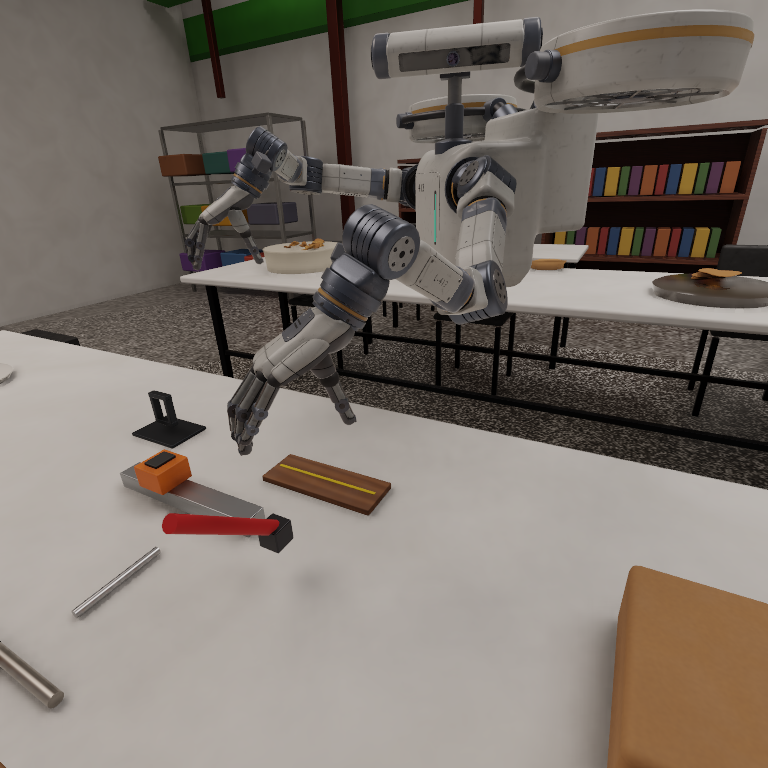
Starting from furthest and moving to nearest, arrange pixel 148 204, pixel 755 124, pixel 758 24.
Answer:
pixel 148 204, pixel 758 24, pixel 755 124

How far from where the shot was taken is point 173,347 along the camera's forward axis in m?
3.860

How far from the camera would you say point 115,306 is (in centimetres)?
533.6

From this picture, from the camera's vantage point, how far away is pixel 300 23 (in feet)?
17.149

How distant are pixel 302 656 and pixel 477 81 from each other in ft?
17.810

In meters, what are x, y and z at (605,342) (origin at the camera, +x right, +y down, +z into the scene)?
(1.730, -0.324, 3.540)

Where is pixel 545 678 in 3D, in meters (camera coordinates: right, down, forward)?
(0.170, 0.309, 0.476)

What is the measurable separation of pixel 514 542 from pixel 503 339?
3204 millimetres

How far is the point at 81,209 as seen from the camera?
521.1 centimetres

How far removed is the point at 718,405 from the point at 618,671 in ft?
8.775

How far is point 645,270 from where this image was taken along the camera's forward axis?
13.781 ft

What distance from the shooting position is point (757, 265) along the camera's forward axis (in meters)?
2.362

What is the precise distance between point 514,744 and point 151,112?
721.7cm

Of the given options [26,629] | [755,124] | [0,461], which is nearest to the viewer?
[26,629]

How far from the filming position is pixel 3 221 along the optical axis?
4.591 m

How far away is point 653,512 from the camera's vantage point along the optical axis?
0.699m

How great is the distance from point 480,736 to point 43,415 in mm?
1159

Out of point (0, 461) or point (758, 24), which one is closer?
point (0, 461)

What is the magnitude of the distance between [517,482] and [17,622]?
0.731m

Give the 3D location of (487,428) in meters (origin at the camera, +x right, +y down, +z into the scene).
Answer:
(0.550, 0.236, 2.408)

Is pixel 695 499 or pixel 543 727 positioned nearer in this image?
pixel 543 727

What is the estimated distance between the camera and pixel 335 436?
947 millimetres

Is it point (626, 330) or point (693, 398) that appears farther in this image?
point (626, 330)
